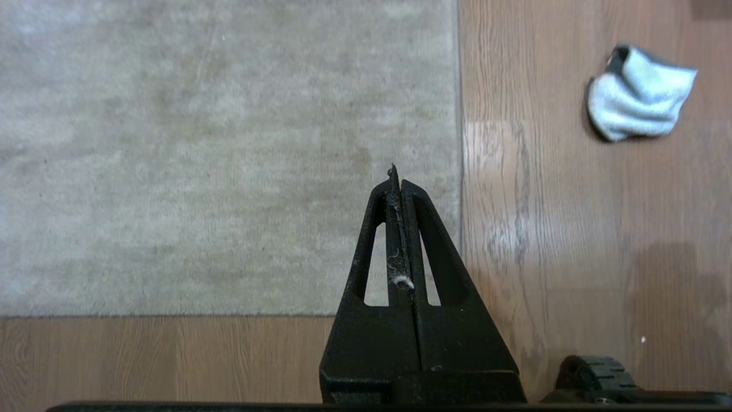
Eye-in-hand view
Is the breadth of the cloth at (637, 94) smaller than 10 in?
Yes
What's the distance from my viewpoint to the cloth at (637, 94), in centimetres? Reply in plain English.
From where the picture was taken, the cloth at (637, 94) is about 61.0 cm away.
